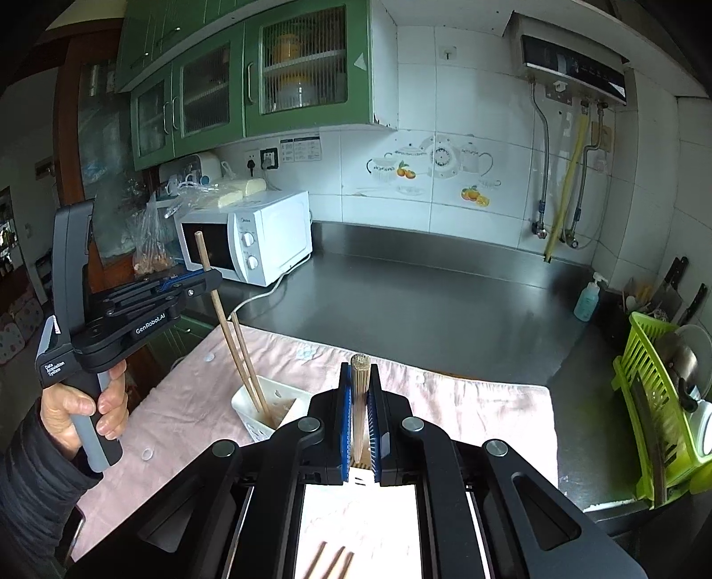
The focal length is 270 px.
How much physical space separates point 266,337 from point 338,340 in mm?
171

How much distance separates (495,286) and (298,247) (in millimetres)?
699

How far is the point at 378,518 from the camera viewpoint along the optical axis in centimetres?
28.8

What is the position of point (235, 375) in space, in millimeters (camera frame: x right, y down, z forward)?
(-247, 148, 514)

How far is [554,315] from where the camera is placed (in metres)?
0.696

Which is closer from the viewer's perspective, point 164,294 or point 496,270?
point 164,294

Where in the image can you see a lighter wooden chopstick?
[358,396]

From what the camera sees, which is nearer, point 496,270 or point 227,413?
point 227,413

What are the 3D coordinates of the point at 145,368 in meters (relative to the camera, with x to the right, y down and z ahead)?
(-1.143, 0.356, 1.140)

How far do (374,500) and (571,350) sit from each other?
2.057 ft

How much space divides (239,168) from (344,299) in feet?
2.578

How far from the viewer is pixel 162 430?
1.235 ft

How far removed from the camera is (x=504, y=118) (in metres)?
0.621

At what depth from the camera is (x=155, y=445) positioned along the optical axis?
1.138ft

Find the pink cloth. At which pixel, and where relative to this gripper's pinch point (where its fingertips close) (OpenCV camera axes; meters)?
[445, 401], offset (0.162, 0.141, 0.328)

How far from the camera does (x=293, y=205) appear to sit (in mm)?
856

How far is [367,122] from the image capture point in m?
0.520

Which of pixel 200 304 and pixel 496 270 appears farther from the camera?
pixel 496 270

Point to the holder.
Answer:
[249, 416]

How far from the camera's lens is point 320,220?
3.418ft
